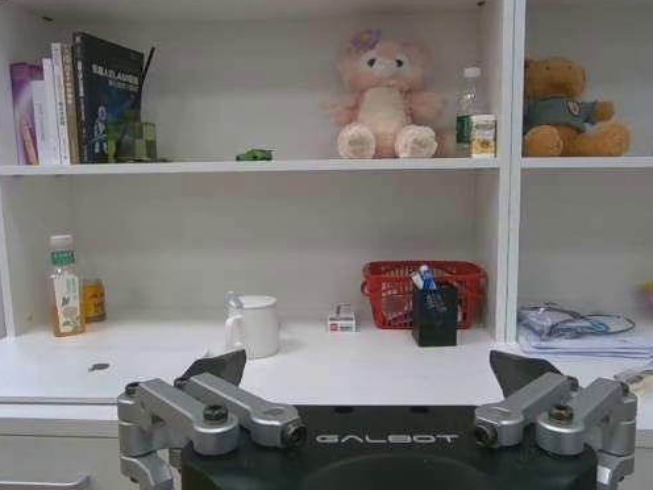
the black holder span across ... 0.080 m
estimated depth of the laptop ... 0.811 m
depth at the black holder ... 0.952 m
